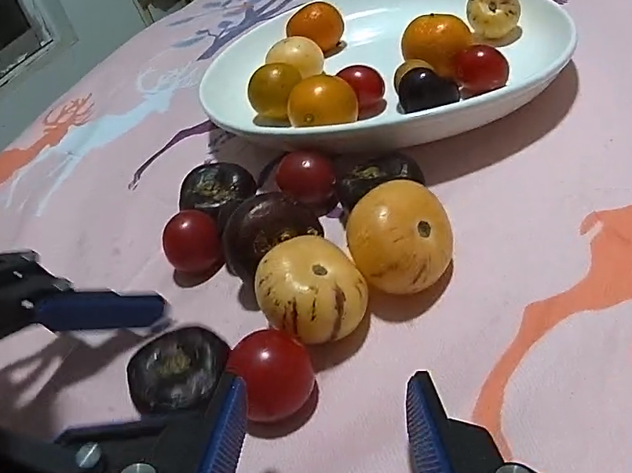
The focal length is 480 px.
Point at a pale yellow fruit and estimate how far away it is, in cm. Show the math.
Position in the image: (309, 289)
Edge pixels: (274, 246), (345, 336)
Apparent span = sqrt((345 - 274)^2 + (336 - 246)^2) = 115 px
True span ≈ 4.1 cm
Distance = focal length * true span / apparent span = 480 * 4.1 / 115 = 17.1 cm
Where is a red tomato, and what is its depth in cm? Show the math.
Position in the image: (279, 374)
Edge pixels: (254, 331), (291, 415)
Apparent span = sqrt((291 - 254)^2 + (415 - 331)^2) = 92 px
True span ≈ 3.0 cm
Distance = focal length * true span / apparent span = 480 * 3.0 / 92 = 15.7 cm
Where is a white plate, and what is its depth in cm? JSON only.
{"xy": [379, 9], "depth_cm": 38.4}
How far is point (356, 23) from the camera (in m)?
0.383
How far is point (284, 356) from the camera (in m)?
0.154
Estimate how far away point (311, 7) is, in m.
0.342
